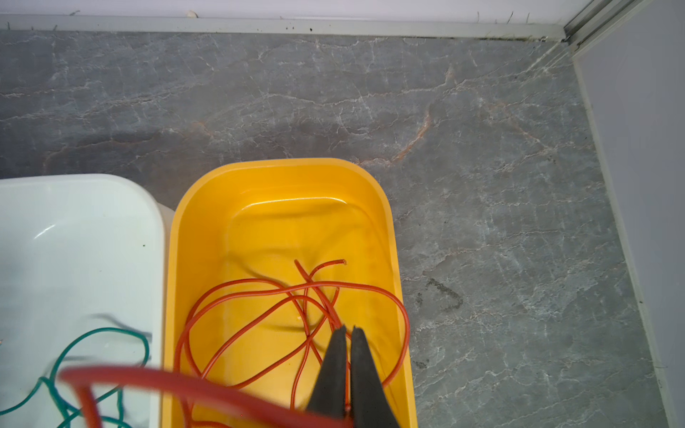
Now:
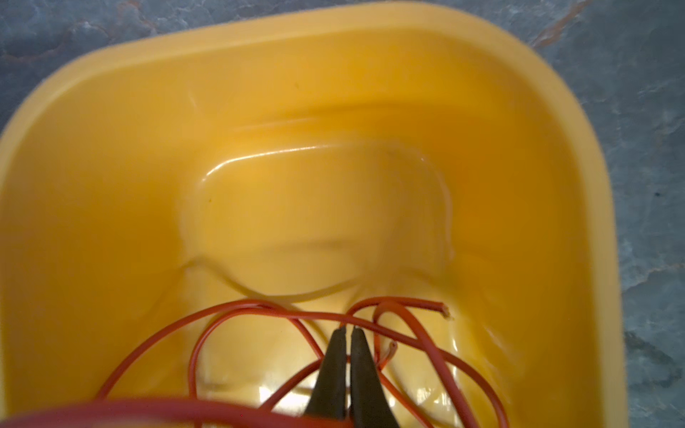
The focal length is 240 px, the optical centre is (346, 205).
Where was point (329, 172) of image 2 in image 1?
[303, 210]
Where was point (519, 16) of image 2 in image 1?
[387, 148]
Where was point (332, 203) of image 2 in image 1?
[303, 226]
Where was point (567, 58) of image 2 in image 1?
[406, 166]
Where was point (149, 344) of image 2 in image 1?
[207, 294]
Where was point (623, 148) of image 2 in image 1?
[431, 204]
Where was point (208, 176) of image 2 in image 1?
[239, 211]
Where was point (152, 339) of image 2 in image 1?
[208, 293]
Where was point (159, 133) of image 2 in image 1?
[232, 190]
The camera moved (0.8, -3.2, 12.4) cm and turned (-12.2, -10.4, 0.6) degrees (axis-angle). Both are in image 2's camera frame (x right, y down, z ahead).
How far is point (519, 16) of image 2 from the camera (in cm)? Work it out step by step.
Match in image 1: (387, 148)
Lens distortion: small, but non-square pixels can throw off triangulation
Depth ≈ 11.4 cm
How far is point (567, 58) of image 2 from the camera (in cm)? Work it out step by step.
Match in image 1: (406, 166)
Lens distortion: small, but non-square pixels can throw off triangulation
Depth ≈ 11.3 cm
